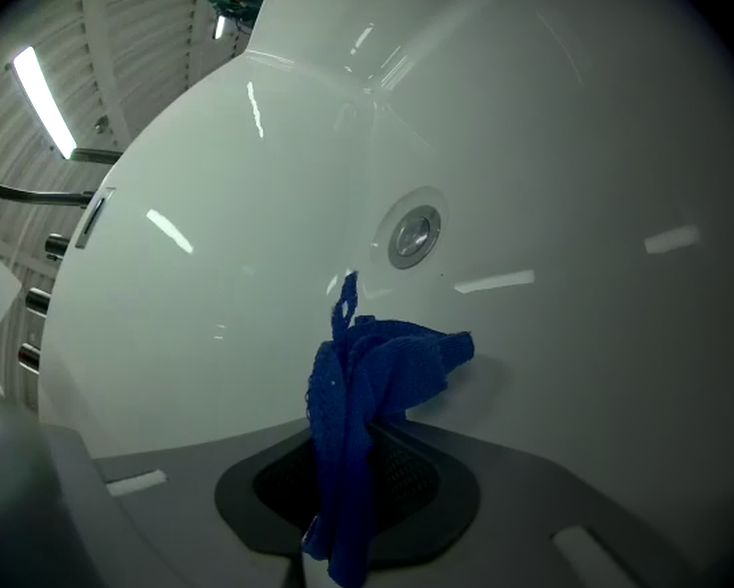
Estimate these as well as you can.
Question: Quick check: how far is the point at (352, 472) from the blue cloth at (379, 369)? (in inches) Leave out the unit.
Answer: 1.9

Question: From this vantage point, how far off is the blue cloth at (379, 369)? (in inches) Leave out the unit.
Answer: 3.5

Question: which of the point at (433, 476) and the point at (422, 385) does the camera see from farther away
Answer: point at (422, 385)

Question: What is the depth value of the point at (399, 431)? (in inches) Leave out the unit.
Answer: 2.8

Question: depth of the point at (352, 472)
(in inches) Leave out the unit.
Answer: 2.7

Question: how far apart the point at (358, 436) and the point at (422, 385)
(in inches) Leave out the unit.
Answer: 1.5

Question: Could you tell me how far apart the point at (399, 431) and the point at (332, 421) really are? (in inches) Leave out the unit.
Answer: 1.1

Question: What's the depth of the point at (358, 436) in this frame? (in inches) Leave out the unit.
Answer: 2.9

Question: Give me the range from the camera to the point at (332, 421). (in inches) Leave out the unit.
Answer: 2.8

